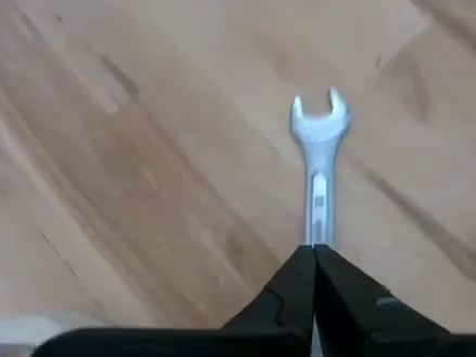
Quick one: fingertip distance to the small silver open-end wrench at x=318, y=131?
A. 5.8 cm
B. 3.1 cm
A. 5.8 cm
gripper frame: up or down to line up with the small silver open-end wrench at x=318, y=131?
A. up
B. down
A. up
